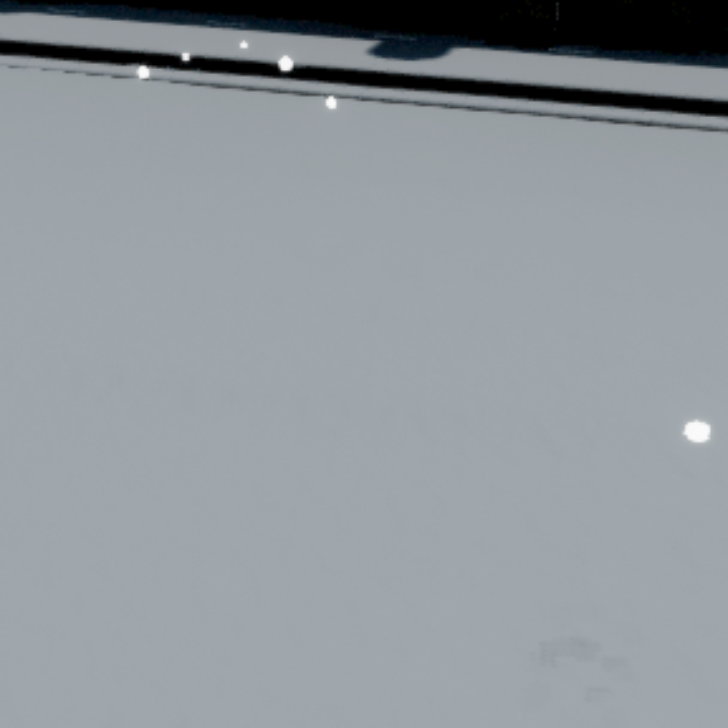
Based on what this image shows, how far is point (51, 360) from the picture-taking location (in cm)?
486

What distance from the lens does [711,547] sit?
3.34 meters

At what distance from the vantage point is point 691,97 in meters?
9.24

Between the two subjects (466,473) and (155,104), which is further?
(155,104)

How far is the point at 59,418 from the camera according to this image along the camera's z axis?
14.3ft

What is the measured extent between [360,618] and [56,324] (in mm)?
3050

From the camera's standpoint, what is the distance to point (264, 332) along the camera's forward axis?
509 centimetres

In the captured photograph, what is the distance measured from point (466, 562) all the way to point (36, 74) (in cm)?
980

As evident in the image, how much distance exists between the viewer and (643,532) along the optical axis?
135 inches

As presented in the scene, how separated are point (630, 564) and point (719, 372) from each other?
70.5 inches

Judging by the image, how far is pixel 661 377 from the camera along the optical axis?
4.51 metres

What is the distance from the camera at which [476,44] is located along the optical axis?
11.8 meters

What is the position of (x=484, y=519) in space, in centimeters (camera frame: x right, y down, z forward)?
(55, 70, 355)

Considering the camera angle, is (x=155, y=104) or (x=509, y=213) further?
(x=155, y=104)

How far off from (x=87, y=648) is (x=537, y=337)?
3.05 meters

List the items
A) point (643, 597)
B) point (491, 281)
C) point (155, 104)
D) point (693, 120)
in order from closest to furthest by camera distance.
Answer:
point (643, 597) < point (491, 281) < point (693, 120) < point (155, 104)

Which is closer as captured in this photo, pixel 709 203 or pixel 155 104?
pixel 709 203

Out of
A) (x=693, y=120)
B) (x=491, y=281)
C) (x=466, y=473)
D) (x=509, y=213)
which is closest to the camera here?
(x=466, y=473)

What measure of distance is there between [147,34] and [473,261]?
7986 millimetres

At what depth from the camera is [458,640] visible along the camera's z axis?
2.99 metres

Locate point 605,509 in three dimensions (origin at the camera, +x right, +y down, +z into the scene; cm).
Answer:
(112, 67, 358)

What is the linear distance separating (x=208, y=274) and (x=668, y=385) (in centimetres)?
319

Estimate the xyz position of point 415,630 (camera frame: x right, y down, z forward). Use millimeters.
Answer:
(210, 1020, 3039)
